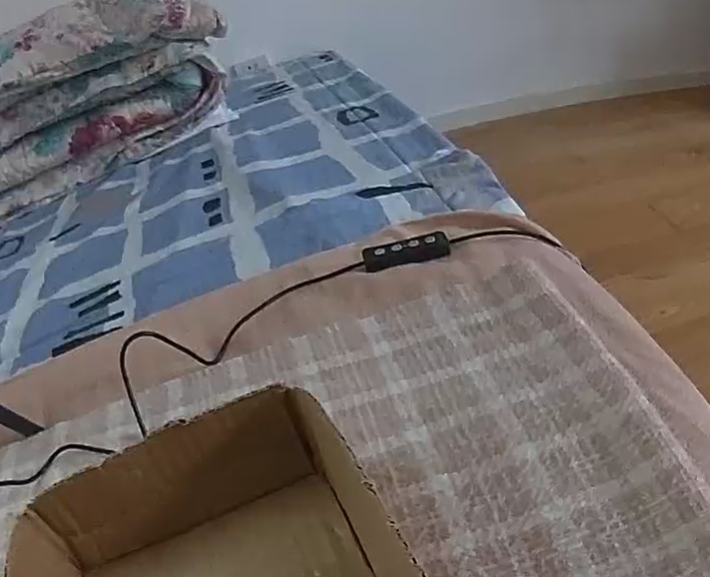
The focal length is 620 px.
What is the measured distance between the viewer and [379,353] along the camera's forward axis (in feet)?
1.328

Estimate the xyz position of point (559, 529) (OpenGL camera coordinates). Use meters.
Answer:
(0.098, -0.108, -0.262)

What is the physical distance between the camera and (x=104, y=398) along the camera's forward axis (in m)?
0.444

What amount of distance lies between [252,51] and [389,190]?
995mm

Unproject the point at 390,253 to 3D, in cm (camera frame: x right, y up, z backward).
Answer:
(2.8, 2.8, -49.5)

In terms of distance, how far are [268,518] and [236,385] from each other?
0.419ft

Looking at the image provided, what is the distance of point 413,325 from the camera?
0.421m

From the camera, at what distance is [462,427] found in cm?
33.5

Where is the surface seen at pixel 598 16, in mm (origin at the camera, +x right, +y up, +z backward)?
(682, 806, -1547)

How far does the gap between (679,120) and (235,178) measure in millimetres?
1266

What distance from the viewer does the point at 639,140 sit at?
4.588 feet

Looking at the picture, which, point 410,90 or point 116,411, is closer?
point 116,411

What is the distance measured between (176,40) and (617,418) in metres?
0.913

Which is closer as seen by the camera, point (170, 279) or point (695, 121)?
point (170, 279)

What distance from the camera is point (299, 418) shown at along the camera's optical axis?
309 millimetres

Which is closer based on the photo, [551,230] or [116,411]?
[116,411]

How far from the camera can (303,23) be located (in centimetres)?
145.5

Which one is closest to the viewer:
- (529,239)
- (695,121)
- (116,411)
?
(116,411)

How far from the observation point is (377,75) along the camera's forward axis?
155.7cm

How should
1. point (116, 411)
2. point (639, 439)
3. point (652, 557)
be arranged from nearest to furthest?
point (652, 557)
point (639, 439)
point (116, 411)

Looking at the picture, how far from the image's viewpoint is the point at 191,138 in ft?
3.430

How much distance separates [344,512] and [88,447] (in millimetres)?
203

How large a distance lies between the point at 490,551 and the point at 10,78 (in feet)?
3.297
